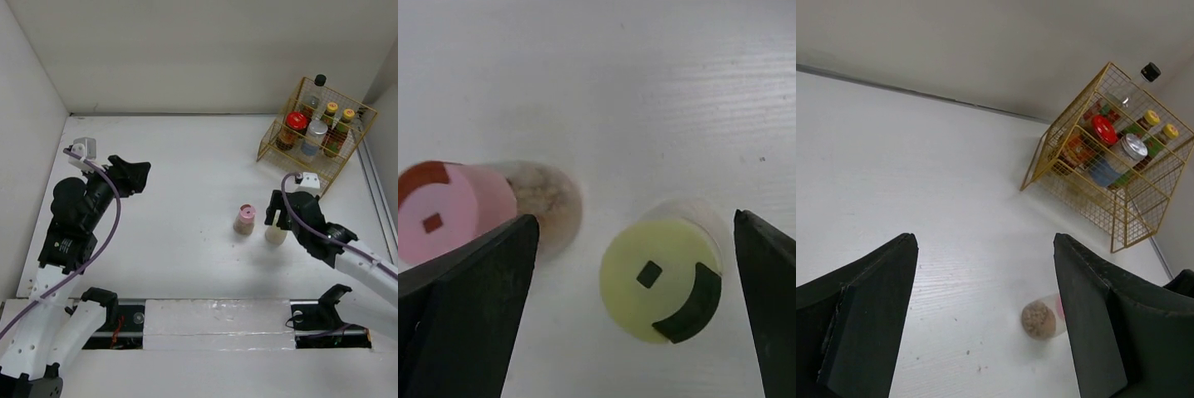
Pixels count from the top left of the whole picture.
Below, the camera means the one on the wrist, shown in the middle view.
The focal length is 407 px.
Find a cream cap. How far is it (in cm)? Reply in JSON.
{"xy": [661, 278], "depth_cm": 14.6}
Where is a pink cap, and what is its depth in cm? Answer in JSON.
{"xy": [447, 211], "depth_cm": 16.4}
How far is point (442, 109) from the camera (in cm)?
28.9
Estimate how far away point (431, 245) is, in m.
0.164
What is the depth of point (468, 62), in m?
0.289
